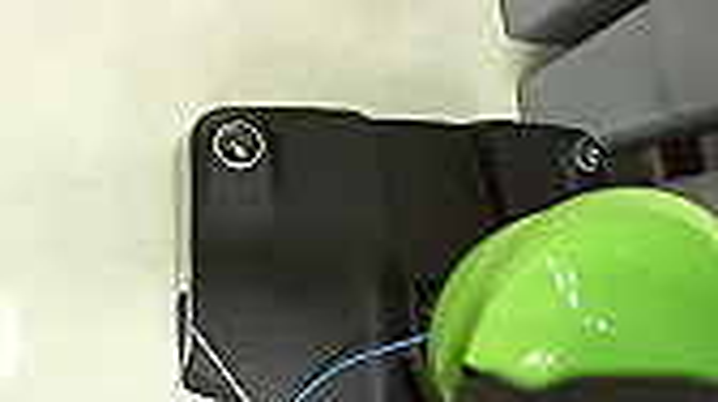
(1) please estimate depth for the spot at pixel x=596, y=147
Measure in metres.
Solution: 0.635
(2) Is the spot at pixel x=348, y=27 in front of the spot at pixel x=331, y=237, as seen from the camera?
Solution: no
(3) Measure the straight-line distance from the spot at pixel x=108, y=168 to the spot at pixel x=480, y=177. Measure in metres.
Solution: 0.622
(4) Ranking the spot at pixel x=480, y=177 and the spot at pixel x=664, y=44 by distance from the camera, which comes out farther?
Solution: spot at pixel x=664, y=44
